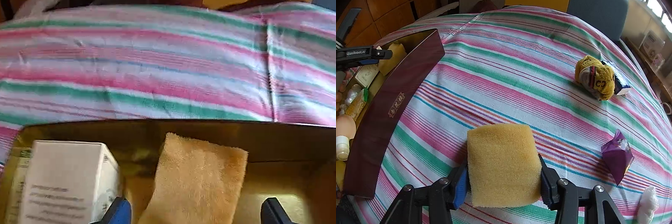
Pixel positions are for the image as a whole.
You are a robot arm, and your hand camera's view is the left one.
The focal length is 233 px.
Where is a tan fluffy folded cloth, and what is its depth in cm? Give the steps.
Location: (196, 195)
Edges: (153, 181), (236, 207)
Size in pixels = sqrt((236 - 153)^2 + (207 - 181)^2) = 87 px
Actual size ≈ 5.2 cm
Distance from the camera = focal length * actual size / size in pixels = 233 * 5.2 / 87 = 13.9 cm
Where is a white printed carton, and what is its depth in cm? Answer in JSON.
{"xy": [64, 195], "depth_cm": 10.6}
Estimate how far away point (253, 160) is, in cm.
18.5
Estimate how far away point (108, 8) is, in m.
0.301
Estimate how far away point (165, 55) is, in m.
0.256
